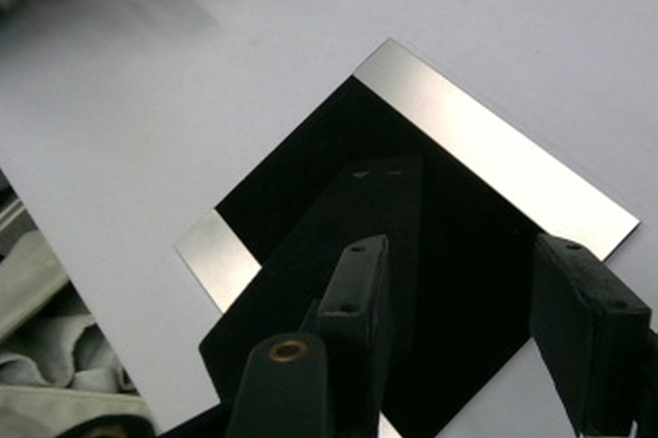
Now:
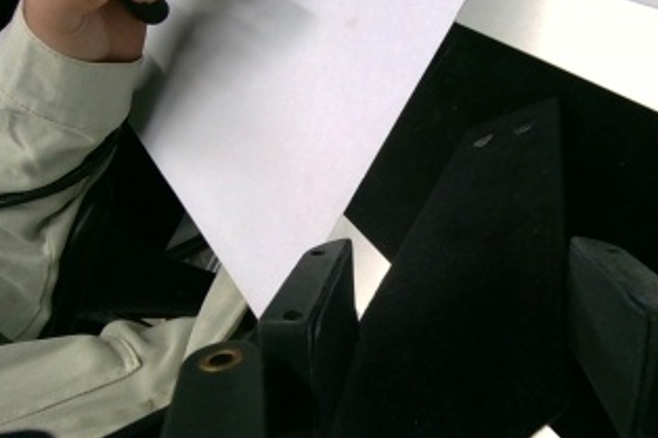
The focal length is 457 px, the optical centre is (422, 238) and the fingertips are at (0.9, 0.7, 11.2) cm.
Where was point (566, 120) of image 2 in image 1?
[426, 174]
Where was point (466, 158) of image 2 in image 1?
[345, 183]
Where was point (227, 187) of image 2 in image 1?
[72, 156]
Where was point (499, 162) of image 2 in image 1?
[373, 192]
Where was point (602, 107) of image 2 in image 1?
[451, 172]
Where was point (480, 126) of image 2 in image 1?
[360, 162]
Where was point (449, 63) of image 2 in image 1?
[341, 106]
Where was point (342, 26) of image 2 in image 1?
[245, 41]
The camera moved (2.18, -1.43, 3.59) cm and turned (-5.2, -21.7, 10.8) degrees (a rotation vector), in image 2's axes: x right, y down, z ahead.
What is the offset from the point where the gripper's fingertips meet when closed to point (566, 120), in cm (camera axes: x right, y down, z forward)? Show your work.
Match in image 1: (426, 174)
Lens distortion: small
Corrected for the turn = (426, 174) rotated by (5.2, 21.7, -10.8) degrees = (591, 107)
Parallax in x = 591 - 566 = 25 px
Pixels from centre = 591 - 422 = 169 px
Depth = (focal length * move right - pixels from centre * move ahead) / parallax = (457 * 2.18 - 169 * 3.59) / 25 = (996.26 - 606.71) / 25 = 389.55 / 25 = 15.6 cm
Right of the camera = (x - centre x) * depth / focal length = (566 - 422) * 15.6 / 457 = 4.9 cm
Down from the camera = (y - centre y) * depth / focal length = (120 - 238) * 15.6 / 457 = -4.0 cm
Offset = (right, down, depth) - fingertips = (4.9, -4.0, 15.6) - (0.9, 0.7, 11.2) = (4.0, -4.7, 4.4) cm
Is that point where the fingertips would close? no
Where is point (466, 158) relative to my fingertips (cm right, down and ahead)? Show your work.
Match in image 1: (345, 183)
Lens distortion: small
Corrected for the turn = (345, 183) rotated by (5.2, 21.7, -10.8) degrees = (506, 139)
Parallax in x = 506 - 466 = 40 px
Pixels from centre = 506 - 422 = 84 px
Depth = (focal length * move right - pixels from centre * move ahead) / parallax = (457 * 2.18 - 84 * 3.59) / 40 = (996.26 - 301.56) / 40 = 694.7 / 40 = 17.4 cm
Right of the camera = (x - centre x) * depth / focal length = (466 - 422) * 17.4 / 457 = 1.7 cm
Down from the camera = (y - centre y) * depth / focal length = (158 - 238) * 17.4 / 457 = -3.0 cm
Offset = (right, down, depth) - fingertips = (1.7, -3.0, 17.4) - (0.9, 0.7, 11.2) = (0.8, -3.7, 6.2) cm
Is that point where the fingertips would close? no
